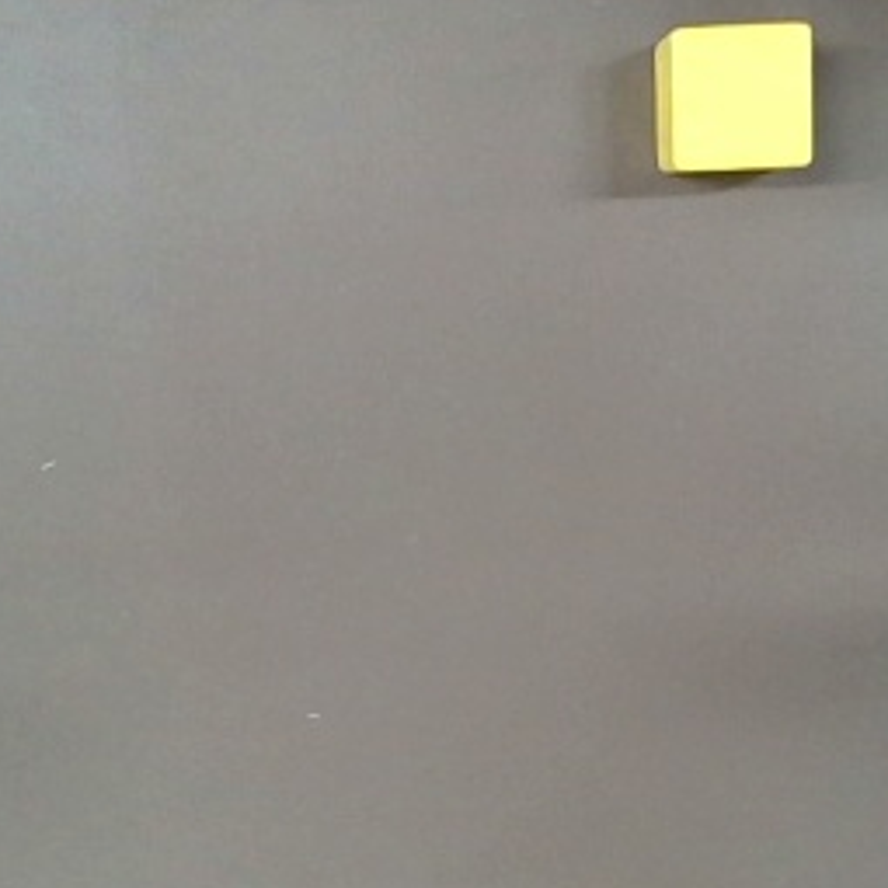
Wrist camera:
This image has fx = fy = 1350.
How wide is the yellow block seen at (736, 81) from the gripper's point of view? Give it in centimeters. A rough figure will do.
About 5 cm, judging by the image.
